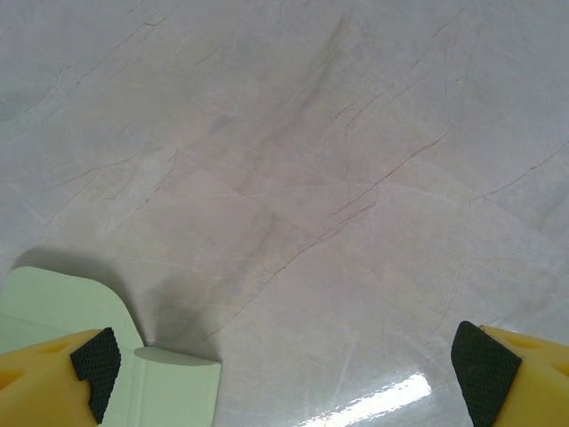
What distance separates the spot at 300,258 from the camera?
6.8 inches.

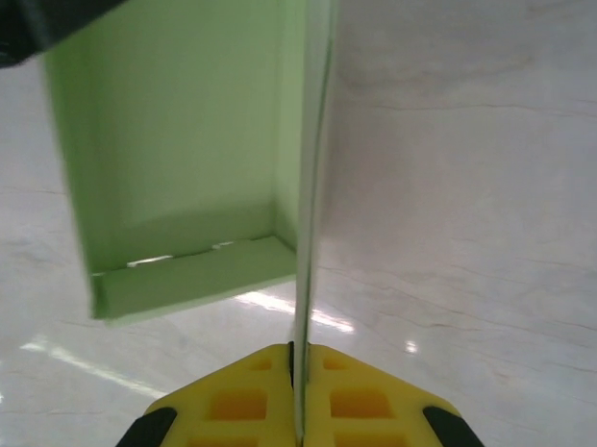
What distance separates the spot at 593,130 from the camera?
7.4 inches.

